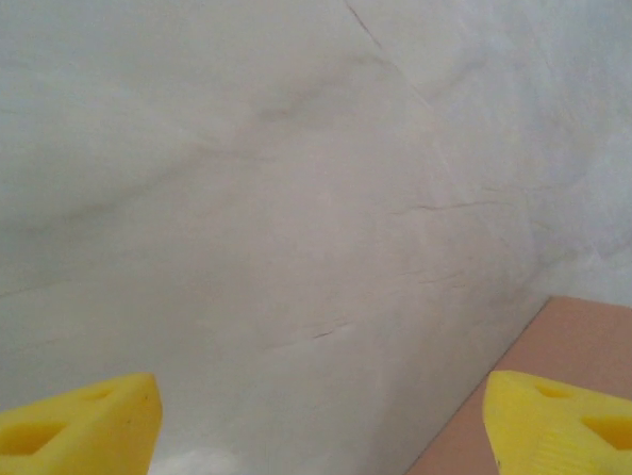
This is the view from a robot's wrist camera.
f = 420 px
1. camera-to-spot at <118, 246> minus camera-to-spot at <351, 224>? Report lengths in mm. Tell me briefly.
-40 mm, approximately.
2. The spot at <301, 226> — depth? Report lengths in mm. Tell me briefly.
Depth: 148 mm.
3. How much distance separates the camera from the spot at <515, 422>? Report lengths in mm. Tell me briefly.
Its depth is about 80 mm.
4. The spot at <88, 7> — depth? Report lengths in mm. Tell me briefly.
Looks like 110 mm.
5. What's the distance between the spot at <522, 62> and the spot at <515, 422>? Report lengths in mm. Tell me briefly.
Best guess: 183 mm.
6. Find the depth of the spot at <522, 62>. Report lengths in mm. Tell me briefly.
Depth: 201 mm.
